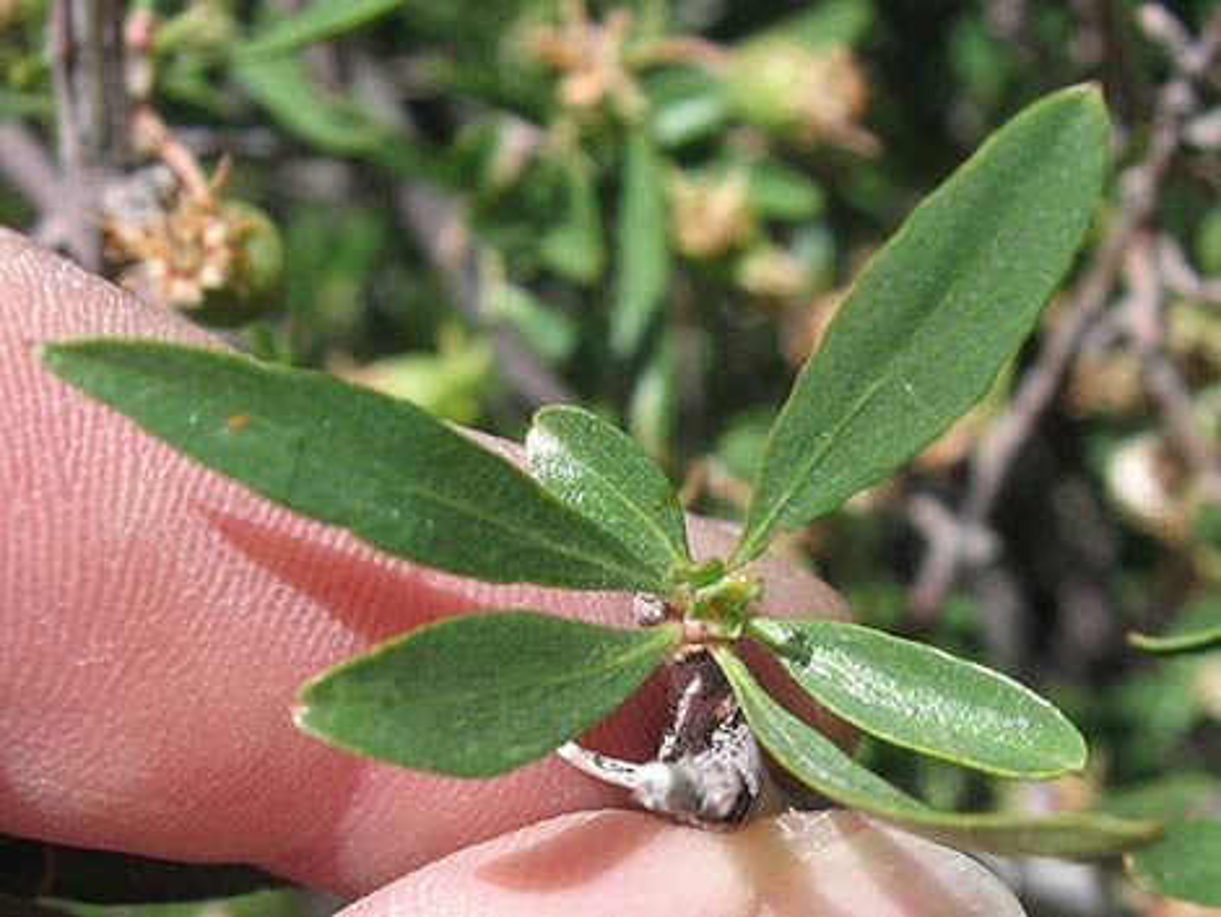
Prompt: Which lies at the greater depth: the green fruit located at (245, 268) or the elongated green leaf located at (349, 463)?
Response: The green fruit.

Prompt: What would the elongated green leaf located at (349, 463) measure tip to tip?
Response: About 18mm.

